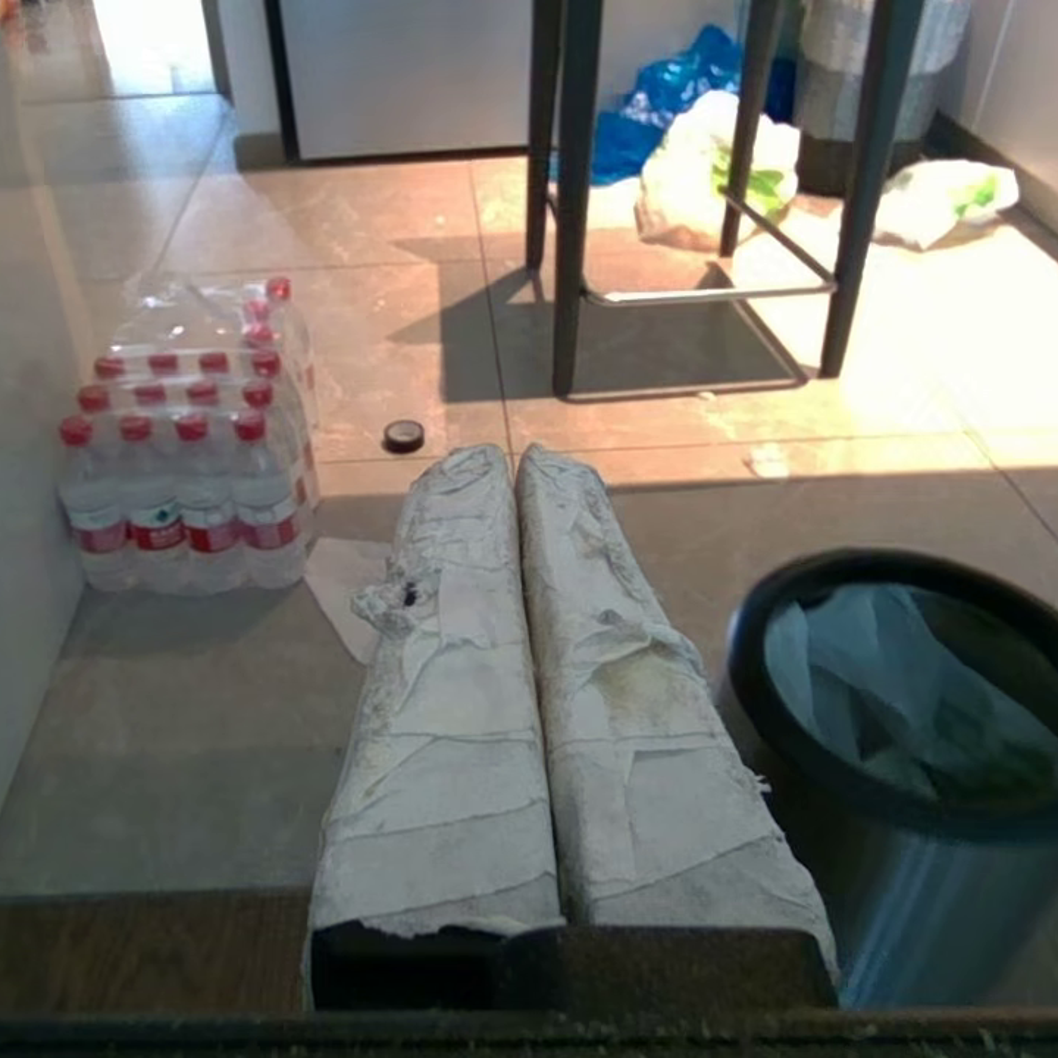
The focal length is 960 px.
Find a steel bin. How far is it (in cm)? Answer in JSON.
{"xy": [932, 867], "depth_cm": 47.7}
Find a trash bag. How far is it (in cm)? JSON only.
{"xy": [873, 706], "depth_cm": 63.9}
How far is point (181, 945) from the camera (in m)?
0.776
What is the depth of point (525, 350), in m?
1.483
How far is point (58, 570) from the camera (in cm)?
103.2
